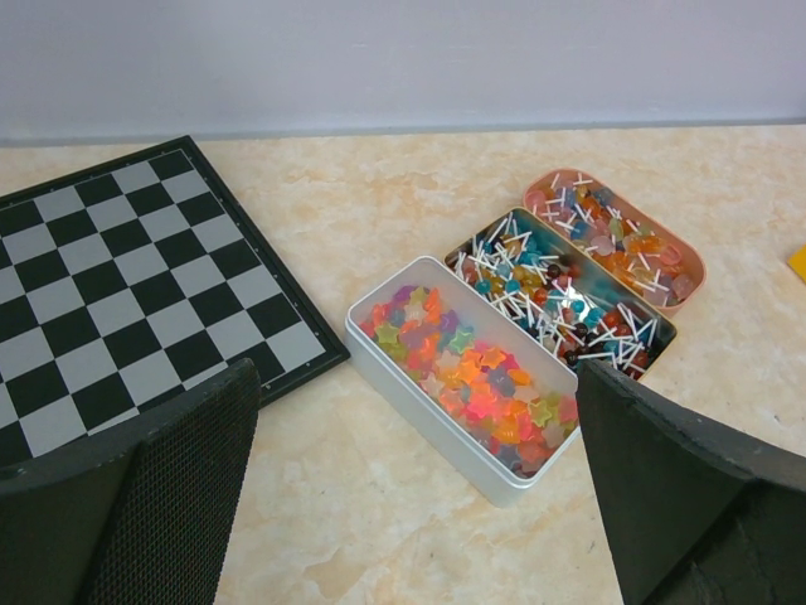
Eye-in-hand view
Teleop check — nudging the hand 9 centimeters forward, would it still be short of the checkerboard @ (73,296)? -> Yep
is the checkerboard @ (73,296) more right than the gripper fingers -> Nope
